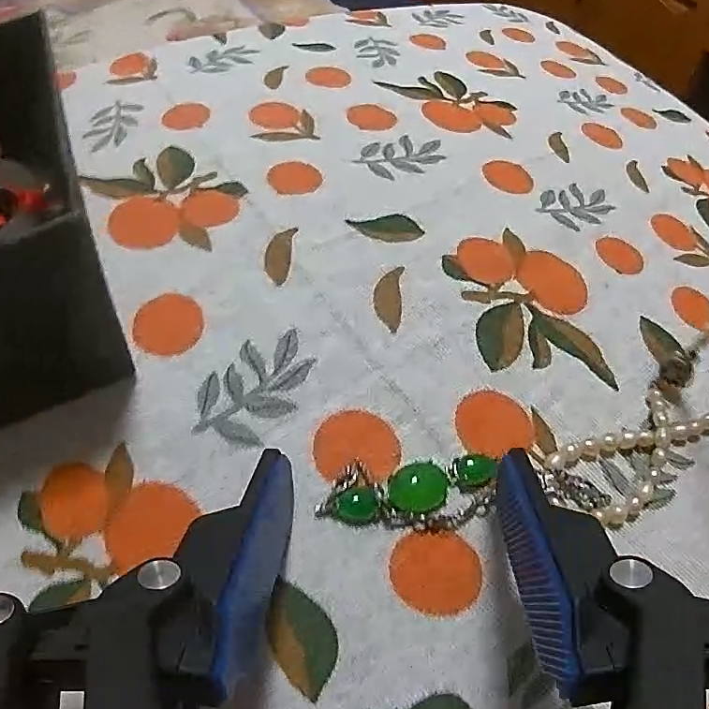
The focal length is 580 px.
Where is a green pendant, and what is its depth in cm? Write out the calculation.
Position in the image: (420, 488)
Edges: (387, 496), (447, 481)
Span in the image = sqrt((447 - 387)^2 + (496 - 481)^2) = 62 px
Actual span: about 1.5 cm
Distance from the camera = focal length * actual span / span in the image = 580 * 1.5 / 62 = 14.0 cm
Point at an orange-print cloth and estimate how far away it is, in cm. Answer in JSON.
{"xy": [405, 235], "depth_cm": 18.7}
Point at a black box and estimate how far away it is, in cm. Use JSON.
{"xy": [4, 332], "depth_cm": 10.2}
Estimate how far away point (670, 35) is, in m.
1.08
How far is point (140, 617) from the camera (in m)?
0.07
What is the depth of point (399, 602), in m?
0.12
